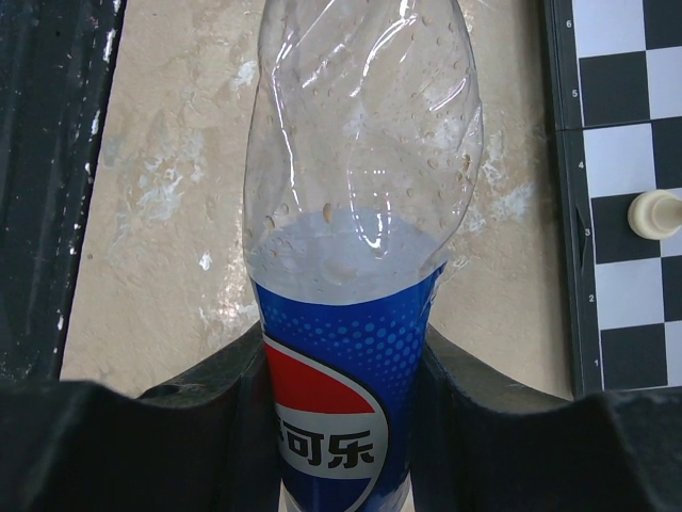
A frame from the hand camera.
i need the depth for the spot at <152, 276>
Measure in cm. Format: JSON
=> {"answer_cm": 23.9}
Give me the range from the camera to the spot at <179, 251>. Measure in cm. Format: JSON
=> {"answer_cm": 23.9}
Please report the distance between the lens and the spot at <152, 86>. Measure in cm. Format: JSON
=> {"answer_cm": 23.3}
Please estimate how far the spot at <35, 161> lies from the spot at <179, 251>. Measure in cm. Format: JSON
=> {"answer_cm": 9.3}
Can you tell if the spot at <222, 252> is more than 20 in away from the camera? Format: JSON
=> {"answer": false}
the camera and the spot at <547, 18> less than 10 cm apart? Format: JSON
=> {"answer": false}
